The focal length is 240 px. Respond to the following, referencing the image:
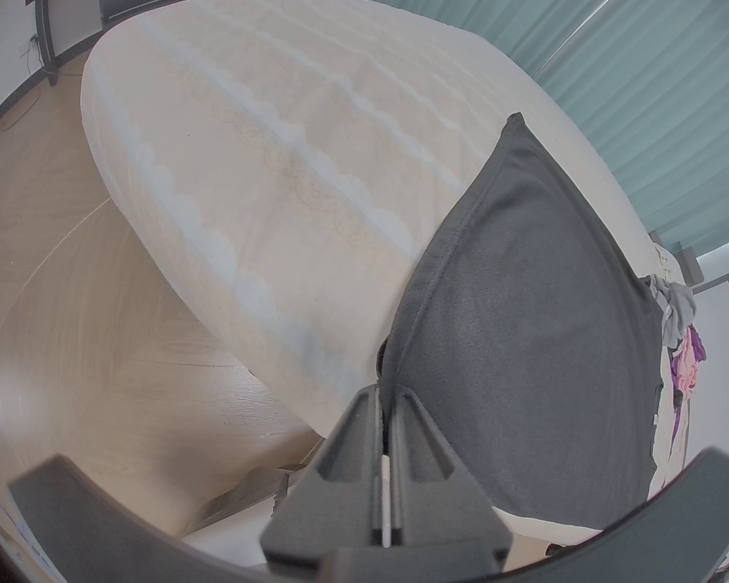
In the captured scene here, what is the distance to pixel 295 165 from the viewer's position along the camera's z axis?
120 mm

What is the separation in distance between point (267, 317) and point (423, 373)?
0.080 meters

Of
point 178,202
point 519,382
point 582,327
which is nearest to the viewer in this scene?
point 178,202

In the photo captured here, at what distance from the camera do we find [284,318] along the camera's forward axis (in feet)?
0.341

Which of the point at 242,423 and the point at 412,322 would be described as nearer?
the point at 412,322

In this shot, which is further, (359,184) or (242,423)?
(242,423)

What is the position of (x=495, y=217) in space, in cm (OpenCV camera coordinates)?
(10.5, -5.8, 16.5)

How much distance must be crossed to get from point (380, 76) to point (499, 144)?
0.152 m

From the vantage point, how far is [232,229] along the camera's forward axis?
0.339ft

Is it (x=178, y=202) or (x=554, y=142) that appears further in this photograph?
(x=554, y=142)

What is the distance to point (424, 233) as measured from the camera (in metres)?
0.136

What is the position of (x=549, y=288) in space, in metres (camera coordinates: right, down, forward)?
(0.157, 0.000, 0.165)

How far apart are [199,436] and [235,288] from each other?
1.685 ft

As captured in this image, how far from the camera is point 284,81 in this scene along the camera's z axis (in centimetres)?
13.4

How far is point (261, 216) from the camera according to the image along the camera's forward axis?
0.354 feet

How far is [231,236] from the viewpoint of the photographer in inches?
4.05

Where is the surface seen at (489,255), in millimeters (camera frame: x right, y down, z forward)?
(89, -25, 152)

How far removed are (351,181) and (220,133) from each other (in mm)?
85

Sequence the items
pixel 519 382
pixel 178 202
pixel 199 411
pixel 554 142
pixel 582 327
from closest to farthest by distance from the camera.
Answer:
pixel 178 202, pixel 519 382, pixel 582 327, pixel 554 142, pixel 199 411

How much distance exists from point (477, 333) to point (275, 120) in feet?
0.600

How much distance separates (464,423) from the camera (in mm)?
116

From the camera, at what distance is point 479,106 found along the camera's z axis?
23.4 centimetres

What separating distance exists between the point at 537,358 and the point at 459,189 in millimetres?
140
